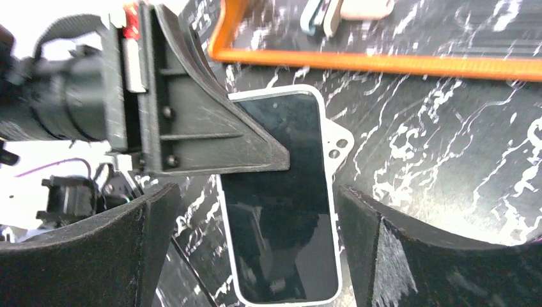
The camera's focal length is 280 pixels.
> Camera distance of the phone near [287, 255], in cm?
18.9 centimeters
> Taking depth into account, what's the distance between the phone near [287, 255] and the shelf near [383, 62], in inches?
11.0 inches
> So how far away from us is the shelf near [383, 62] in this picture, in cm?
35.0 centimeters
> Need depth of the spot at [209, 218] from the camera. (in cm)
43.2 centimeters
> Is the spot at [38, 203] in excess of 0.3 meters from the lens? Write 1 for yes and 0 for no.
1
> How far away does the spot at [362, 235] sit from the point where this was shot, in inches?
4.3 inches
